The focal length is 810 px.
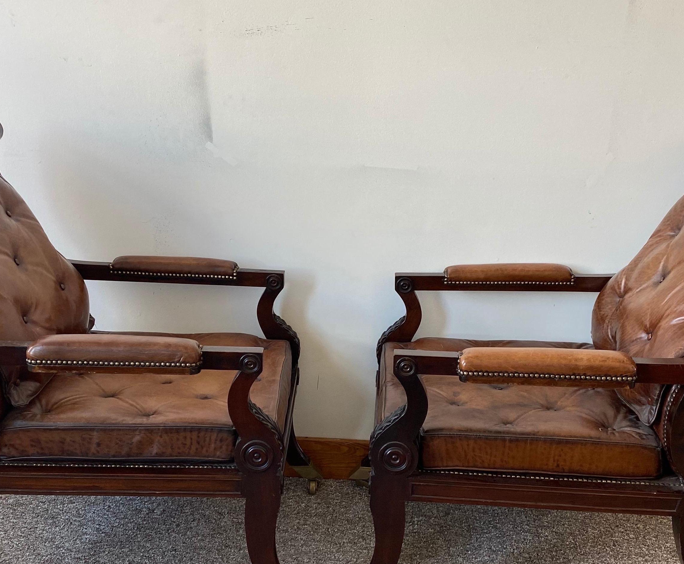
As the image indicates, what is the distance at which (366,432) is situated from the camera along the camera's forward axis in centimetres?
238

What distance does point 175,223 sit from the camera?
225 centimetres

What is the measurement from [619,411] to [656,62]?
0.88m

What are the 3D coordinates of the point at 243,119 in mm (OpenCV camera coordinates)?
(-255, -421, 2155)

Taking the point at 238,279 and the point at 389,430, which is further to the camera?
the point at 238,279

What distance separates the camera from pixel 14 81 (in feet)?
7.11

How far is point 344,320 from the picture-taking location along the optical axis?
7.51ft

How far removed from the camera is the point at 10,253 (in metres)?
1.87

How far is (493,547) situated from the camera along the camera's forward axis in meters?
2.08

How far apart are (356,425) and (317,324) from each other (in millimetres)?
330

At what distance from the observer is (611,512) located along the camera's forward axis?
1666mm

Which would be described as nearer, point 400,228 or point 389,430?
point 389,430

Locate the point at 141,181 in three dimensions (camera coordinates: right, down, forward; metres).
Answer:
(-0.54, -0.27, 2.22)

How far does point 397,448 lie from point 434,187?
0.79 meters

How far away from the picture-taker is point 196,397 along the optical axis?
6.08 feet

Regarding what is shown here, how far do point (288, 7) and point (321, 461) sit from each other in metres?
1.26

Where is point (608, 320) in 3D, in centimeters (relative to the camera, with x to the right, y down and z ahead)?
(65, 10, 200)

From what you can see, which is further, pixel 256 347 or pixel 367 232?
pixel 367 232

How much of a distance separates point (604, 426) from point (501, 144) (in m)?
0.79

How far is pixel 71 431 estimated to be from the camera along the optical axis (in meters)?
1.66

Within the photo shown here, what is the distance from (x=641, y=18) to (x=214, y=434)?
4.65 ft
